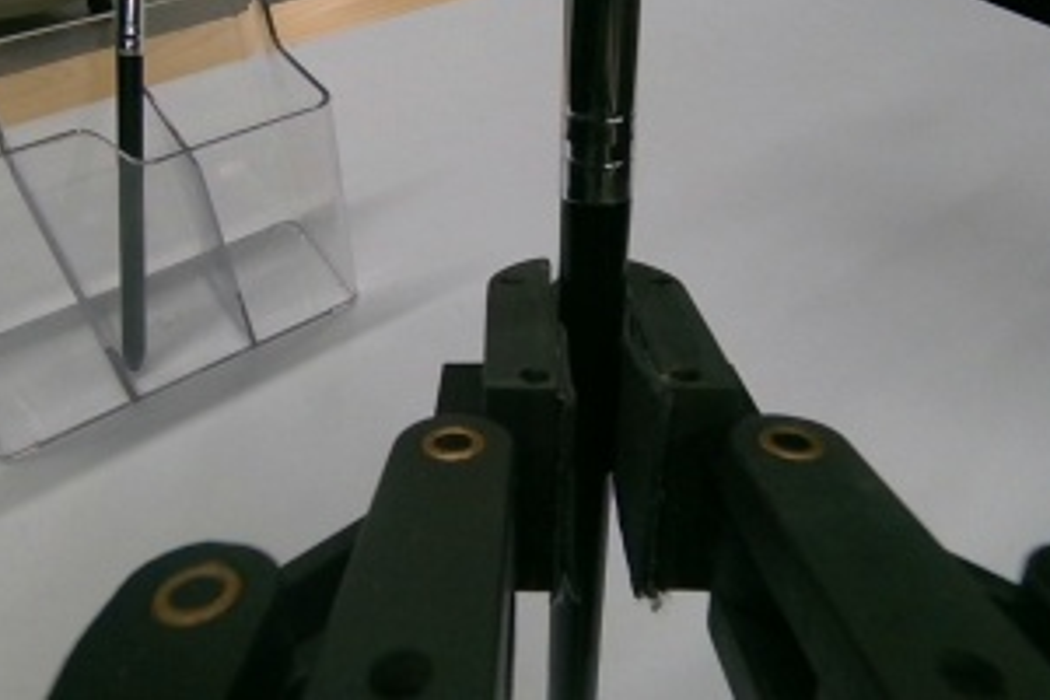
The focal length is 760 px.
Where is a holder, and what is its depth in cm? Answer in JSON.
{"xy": [12, 201], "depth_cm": 18.6}
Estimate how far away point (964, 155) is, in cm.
35.9
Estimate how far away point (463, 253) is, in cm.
30.4
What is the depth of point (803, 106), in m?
0.389
